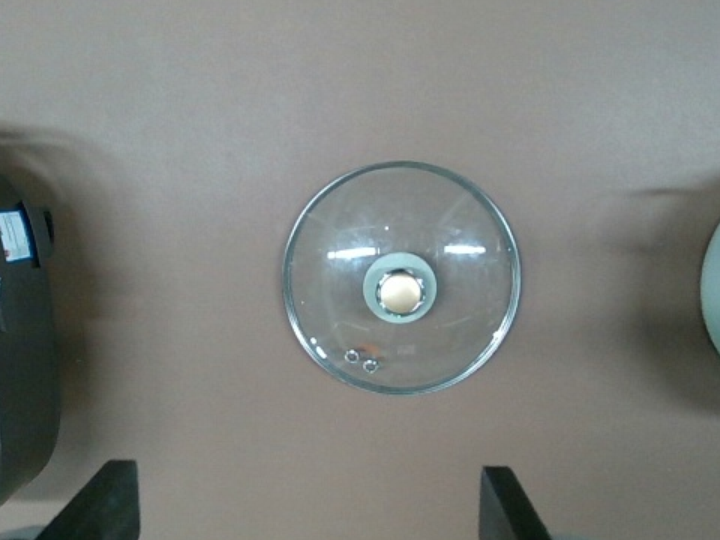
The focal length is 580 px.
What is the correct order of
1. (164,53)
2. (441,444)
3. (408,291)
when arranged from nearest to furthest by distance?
(408,291), (164,53), (441,444)

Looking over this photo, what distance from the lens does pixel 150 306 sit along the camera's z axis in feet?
2.007

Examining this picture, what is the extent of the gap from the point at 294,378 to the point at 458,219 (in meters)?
0.238

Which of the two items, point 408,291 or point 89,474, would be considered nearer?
point 408,291

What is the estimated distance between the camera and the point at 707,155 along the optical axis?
22.35 inches

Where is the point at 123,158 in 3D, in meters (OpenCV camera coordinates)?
(-0.242, -0.114, 0.590)

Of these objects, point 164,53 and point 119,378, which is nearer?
point 164,53

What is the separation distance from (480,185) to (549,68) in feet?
0.418

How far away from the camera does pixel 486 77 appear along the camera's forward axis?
0.565 meters

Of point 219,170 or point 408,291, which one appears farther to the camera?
point 219,170

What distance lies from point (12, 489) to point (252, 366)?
0.823 feet

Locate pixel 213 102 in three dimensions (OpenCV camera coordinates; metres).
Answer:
(-0.146, -0.167, 0.579)

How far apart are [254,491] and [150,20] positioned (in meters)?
0.505

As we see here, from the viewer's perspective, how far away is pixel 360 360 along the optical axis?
1.996 feet

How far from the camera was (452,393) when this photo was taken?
0.612 meters

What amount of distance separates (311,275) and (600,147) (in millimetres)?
312

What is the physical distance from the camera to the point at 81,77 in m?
0.580

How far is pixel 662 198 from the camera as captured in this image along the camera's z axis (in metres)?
0.575

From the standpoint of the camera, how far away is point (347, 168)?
583 mm

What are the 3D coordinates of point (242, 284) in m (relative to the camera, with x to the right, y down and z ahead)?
(-0.123, 0.015, 0.604)

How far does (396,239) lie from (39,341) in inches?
14.17

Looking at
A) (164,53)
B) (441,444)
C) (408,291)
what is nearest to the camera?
(408,291)

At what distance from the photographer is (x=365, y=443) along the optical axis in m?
0.624
